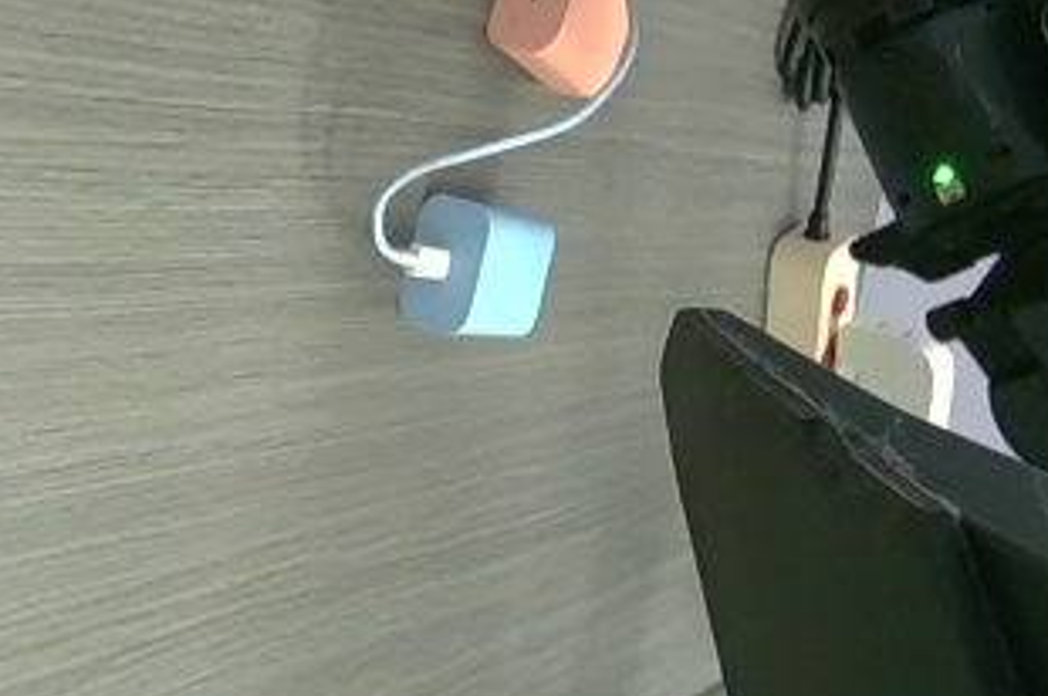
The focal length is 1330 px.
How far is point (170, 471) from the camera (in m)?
0.36
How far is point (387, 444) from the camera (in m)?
0.44
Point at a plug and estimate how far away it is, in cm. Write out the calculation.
Pixel: (481, 271)
Opposite edges: (462, 334), (493, 206)
Apparent span = sqrt((493 - 462)**2 + (334 - 206)**2) = 132 px
True span ~ 4.1 cm
Depth = focal length * true span / apparent span = 1330 * 4.1 / 132 = 41.3 cm
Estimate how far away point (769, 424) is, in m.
0.12
